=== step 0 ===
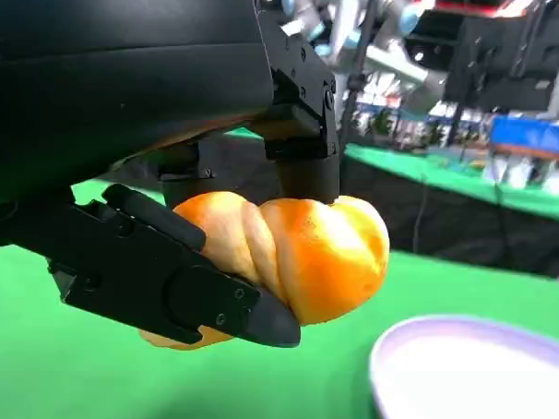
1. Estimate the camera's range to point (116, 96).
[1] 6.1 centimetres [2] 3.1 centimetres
1
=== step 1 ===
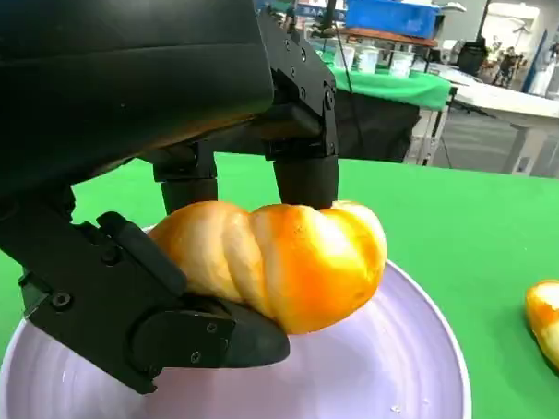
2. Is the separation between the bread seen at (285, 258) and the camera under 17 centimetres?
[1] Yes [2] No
1
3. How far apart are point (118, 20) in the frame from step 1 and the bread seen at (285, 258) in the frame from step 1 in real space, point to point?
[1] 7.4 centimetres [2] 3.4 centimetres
1
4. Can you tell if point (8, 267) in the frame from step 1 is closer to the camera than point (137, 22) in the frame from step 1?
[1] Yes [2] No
2
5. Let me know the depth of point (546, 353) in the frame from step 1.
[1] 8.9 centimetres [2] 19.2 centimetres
2
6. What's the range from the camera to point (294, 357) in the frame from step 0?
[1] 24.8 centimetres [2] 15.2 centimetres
1
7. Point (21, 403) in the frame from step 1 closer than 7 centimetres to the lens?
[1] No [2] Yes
1
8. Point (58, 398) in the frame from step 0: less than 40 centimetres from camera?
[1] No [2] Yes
2
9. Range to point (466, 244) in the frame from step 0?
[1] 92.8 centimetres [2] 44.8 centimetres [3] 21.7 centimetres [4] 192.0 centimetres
1
